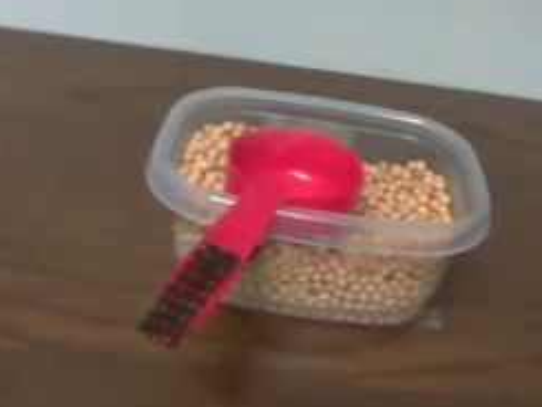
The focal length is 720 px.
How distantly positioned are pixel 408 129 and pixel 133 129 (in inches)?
7.74

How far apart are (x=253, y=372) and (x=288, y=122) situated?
13.8cm

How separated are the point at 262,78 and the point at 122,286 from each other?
27.2cm

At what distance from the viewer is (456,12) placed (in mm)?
575

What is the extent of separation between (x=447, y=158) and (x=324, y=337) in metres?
0.113

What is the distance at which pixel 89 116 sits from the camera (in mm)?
499

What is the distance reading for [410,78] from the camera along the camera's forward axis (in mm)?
608

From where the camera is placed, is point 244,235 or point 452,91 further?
point 452,91

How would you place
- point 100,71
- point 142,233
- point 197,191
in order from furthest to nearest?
1. point 100,71
2. point 142,233
3. point 197,191

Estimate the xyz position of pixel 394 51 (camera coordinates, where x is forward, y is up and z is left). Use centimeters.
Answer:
(59.7, 12.8, -10.5)

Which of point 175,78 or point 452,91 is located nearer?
point 175,78

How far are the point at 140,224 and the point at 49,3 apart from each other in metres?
0.274

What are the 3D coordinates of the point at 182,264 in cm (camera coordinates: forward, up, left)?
(26.2, -2.2, 3.1)

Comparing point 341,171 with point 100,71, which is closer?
point 341,171

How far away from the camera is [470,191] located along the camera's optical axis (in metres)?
0.332

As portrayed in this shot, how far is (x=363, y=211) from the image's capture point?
0.368 metres

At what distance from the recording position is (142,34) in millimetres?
597

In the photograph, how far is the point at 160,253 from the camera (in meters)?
0.384

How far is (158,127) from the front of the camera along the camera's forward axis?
0.496 m

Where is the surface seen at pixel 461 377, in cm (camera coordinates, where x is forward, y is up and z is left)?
(33.0, -8.0, -8.8)

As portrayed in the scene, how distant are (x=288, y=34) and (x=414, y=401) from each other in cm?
36.1

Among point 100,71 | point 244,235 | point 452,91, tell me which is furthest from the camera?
point 452,91

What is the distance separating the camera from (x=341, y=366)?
330 mm
